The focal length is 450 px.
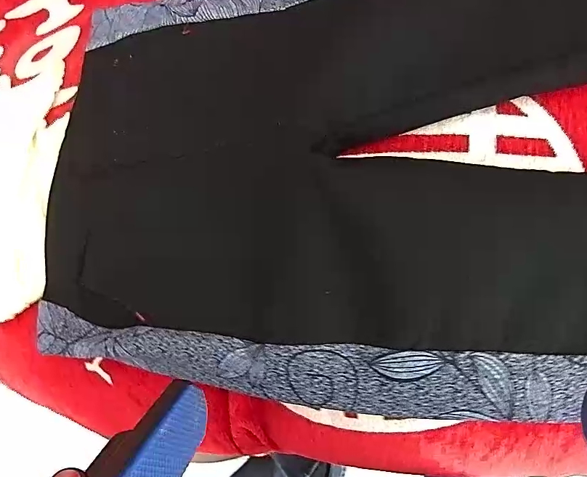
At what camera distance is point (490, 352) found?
251 millimetres

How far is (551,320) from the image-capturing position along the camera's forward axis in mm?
236

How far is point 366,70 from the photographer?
0.302 metres

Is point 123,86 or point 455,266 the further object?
point 123,86

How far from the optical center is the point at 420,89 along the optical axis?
0.284 m

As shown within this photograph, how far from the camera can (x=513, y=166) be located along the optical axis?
26.2 cm

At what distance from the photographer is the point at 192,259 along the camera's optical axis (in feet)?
1.081

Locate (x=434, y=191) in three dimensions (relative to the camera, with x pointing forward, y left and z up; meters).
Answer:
(0.271, -0.088, 0.030)

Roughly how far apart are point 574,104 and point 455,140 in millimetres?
89

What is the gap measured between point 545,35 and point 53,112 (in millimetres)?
487

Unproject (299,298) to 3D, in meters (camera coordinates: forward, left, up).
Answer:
(0.295, -0.004, -0.039)

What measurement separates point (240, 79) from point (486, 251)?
0.764 ft

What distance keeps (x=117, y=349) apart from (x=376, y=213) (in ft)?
0.764

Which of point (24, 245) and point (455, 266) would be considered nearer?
point (455, 266)

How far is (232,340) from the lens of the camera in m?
0.314

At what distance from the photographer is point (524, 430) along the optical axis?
25.9 cm

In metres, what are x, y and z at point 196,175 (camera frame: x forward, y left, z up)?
(0.341, 0.076, 0.048)

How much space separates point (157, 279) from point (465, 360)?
0.761 feet

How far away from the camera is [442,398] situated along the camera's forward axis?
10.44 inches

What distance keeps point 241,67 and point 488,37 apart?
0.196 meters

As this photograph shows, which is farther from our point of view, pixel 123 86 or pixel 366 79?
pixel 123 86
